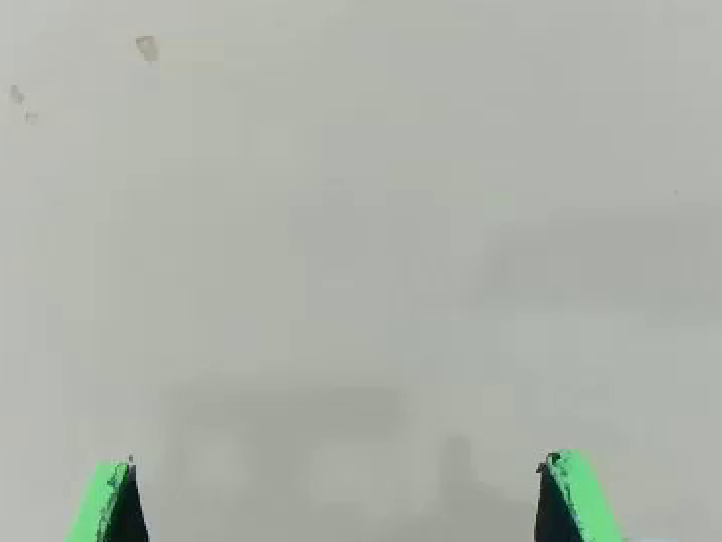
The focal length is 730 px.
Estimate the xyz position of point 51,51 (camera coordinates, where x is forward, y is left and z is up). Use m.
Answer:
(0.272, 0.125, 0.090)

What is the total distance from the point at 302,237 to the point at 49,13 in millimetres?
147

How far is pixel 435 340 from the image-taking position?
245 millimetres

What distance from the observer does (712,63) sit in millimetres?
249

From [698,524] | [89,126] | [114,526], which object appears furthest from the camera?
[89,126]

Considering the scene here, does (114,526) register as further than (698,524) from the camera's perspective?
No

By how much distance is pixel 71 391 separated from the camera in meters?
0.253

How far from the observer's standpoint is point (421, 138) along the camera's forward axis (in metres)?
0.254

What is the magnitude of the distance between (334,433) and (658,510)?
0.117 m

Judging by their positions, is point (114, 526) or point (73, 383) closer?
point (114, 526)

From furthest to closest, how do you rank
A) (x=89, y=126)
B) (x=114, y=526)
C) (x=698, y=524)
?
(x=89, y=126) → (x=698, y=524) → (x=114, y=526)

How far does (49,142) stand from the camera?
10.48 inches

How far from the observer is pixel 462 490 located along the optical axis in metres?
0.238

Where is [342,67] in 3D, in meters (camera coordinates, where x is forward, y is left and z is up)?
(0.259, 0.007, 0.074)

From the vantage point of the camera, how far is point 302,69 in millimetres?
260

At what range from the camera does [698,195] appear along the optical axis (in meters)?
0.243

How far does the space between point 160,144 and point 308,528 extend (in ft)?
0.485

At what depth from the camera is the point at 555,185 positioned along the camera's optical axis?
248mm

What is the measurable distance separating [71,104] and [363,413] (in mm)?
163

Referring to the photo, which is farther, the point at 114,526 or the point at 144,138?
the point at 144,138

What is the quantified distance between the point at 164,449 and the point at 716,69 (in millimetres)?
247

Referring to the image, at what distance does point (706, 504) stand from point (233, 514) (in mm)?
167

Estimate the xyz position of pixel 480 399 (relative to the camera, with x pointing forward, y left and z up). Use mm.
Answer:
(241, -40, -43)
